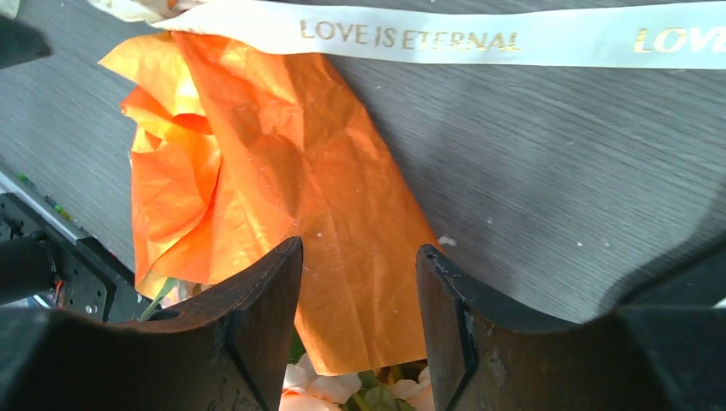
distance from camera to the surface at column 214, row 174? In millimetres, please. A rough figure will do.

214 millimeters

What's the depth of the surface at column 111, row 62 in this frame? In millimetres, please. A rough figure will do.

197 millimeters

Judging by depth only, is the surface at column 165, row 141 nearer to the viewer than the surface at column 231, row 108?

nope

